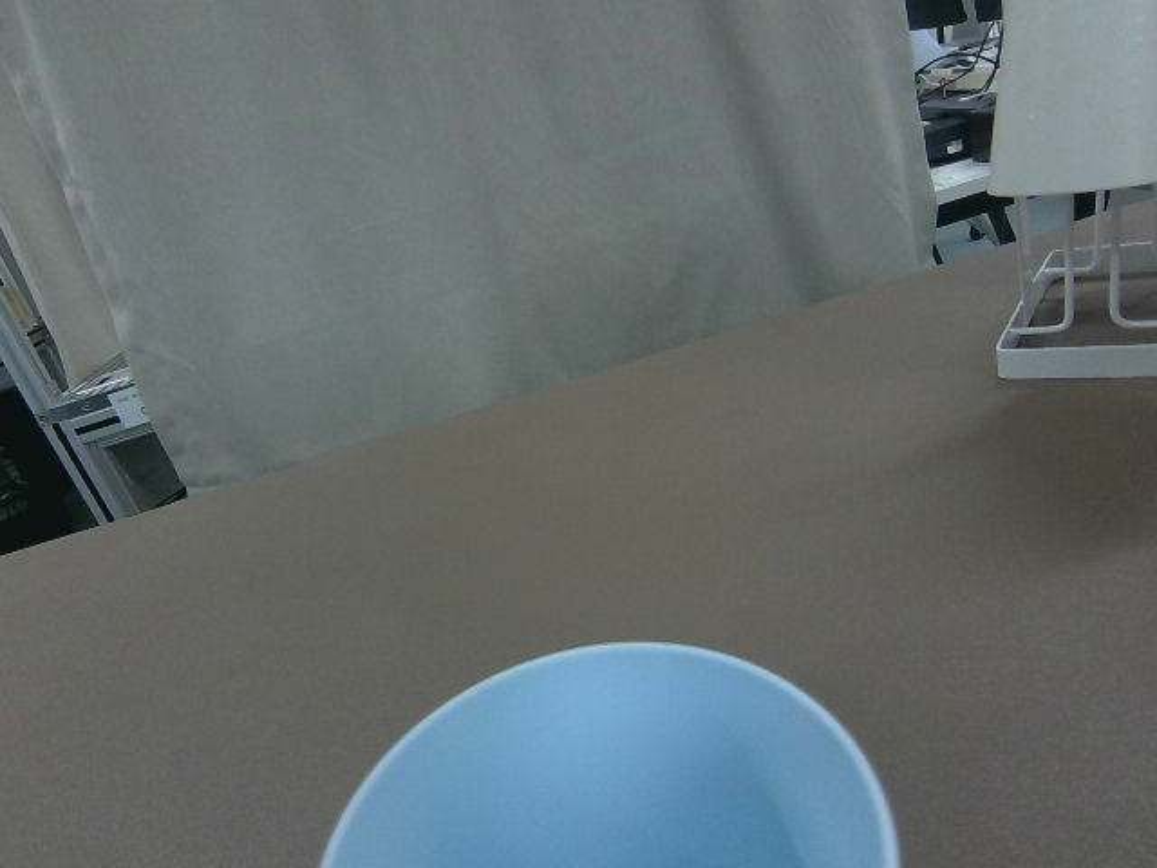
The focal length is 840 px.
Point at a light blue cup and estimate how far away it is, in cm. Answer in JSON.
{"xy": [633, 754], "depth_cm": 15.9}
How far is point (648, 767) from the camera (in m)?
0.16
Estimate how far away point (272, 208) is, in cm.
103.0
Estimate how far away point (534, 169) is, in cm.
104.8
